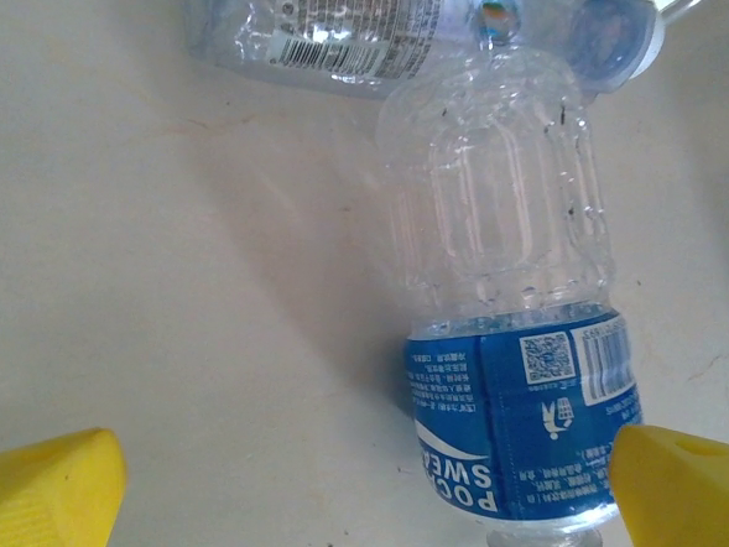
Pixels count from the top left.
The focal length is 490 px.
In this picture, how far from the camera is the spot at pixel (473, 410), in cm?
Answer:
12.3 centimeters.
Next, the distance between the spot at pixel (103, 235) and the spot at pixel (568, 161). Report lengths in cm.
Answer:
12.7 centimeters.
Where in the image can you see a blue label?
Answer:
(516, 384)
